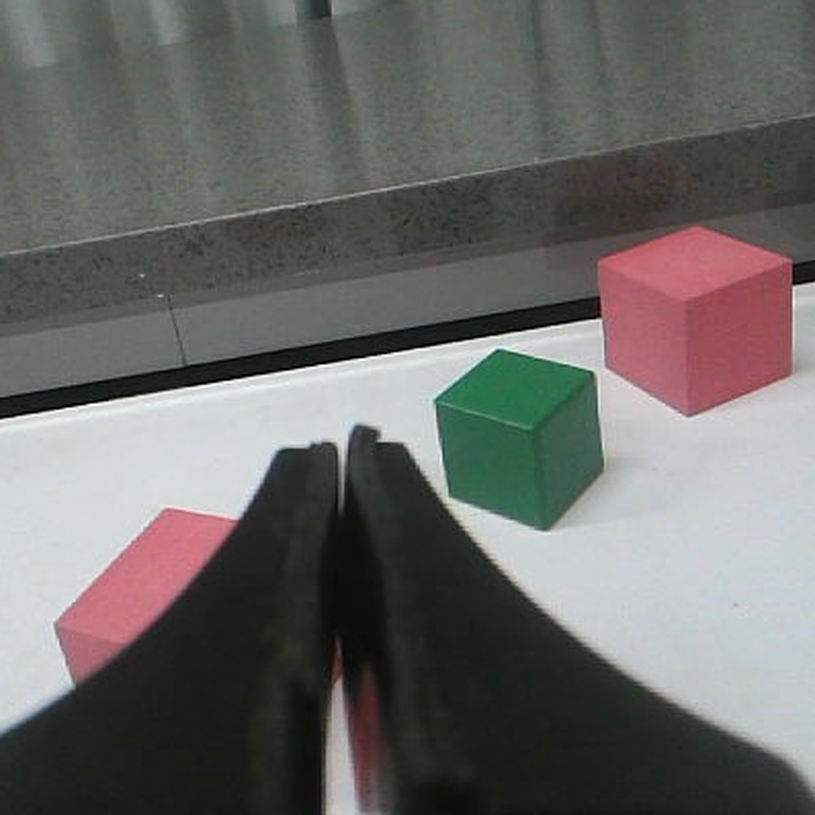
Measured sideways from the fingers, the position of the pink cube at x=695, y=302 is 0.158 metres to the right.
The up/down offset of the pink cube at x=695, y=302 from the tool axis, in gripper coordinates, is 0.089 metres down.
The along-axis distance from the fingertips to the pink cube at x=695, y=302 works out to 0.305 metres.
